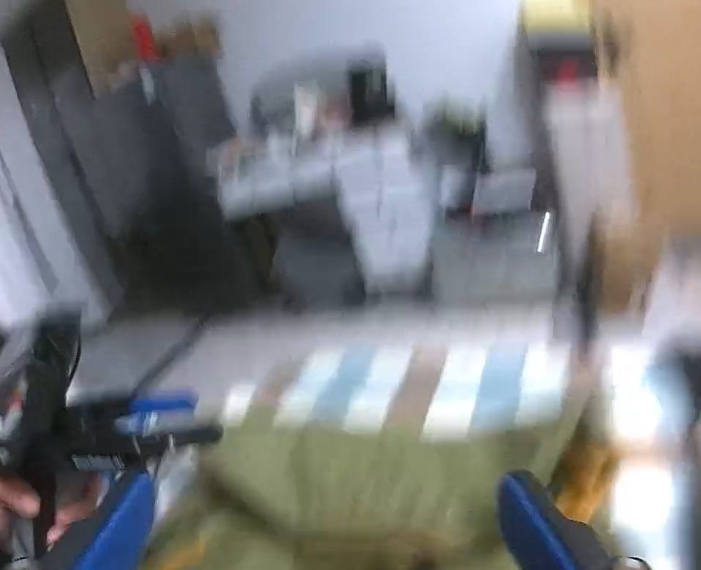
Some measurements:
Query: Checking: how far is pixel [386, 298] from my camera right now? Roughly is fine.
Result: The depth is 7ft.
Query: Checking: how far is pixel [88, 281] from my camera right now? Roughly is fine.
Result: The depth is 9ft.
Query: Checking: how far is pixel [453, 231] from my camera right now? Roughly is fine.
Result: The depth is 5ft.
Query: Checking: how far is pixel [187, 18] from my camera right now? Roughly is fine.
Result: The depth is 7ft.
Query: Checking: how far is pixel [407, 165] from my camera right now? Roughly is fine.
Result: The depth is 6ft.
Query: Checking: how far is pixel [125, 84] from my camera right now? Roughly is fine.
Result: The depth is 6ft.
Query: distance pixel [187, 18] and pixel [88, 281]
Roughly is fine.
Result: Roughly 6ft in a straight line.
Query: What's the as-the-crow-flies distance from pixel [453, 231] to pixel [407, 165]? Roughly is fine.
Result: It comes to 1ft.
